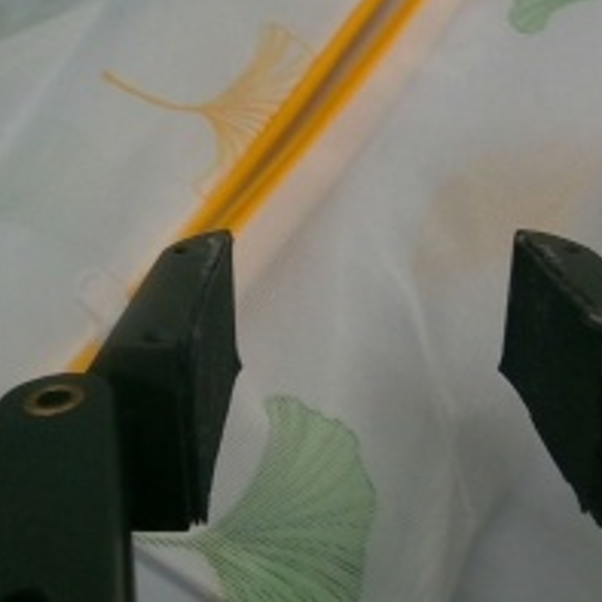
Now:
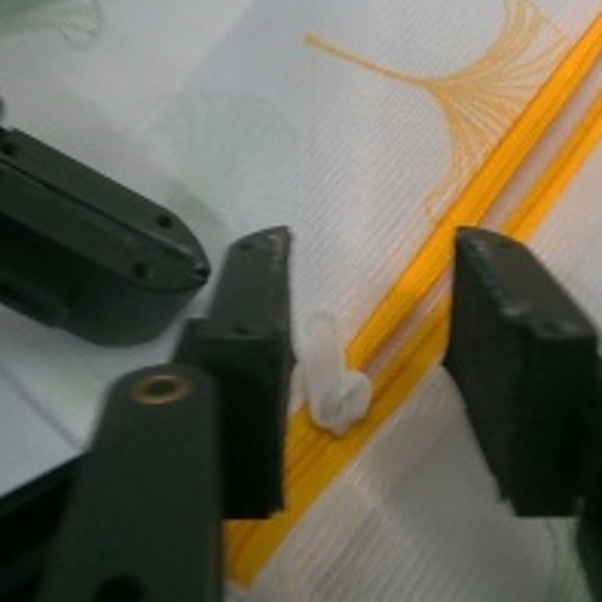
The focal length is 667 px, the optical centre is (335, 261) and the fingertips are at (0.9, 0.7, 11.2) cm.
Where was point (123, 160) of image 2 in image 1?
out of view
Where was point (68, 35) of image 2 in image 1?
out of view
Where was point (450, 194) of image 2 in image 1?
[218, 177]
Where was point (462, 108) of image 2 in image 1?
[228, 114]
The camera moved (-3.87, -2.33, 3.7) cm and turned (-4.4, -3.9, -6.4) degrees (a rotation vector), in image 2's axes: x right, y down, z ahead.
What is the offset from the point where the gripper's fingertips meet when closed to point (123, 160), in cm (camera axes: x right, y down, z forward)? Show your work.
Same point in image 1: out of view, so can't triangulate
Depth ≈ 14.5 cm
Right of the camera = (x - centre x) * depth / focal length = (123 - 335) * 14.5 / 667 = -4.6 cm
Down from the camera = (y - centre y) * depth / focal length = (160 - 261) * 14.5 / 667 = -2.2 cm
From the fingertips = (right, down, depth) - fingertips = (-4.6, -2.2, 14.5) - (0.9, 0.7, 11.2) = (-5.5, -2.9, 3.3) cm
Is that point where the fingertips would close? no
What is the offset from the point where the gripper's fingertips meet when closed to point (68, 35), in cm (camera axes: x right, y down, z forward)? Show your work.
Same point in image 1: out of view, so can't triangulate
Depth ≈ 15.7 cm
Right of the camera = (x - centre x) * depth / focal length = (68 - 335) * 15.7 / 667 = -6.3 cm
Down from the camera = (y - centre y) * depth / focal length = (35 - 261) * 15.7 / 667 = -5.3 cm
From the fingertips = (right, down, depth) - fingertips = (-6.3, -5.3, 15.7) - (0.9, 0.7, 11.2) = (-7.2, -6.0, 4.5) cm
Is that point where the fingertips would close? no
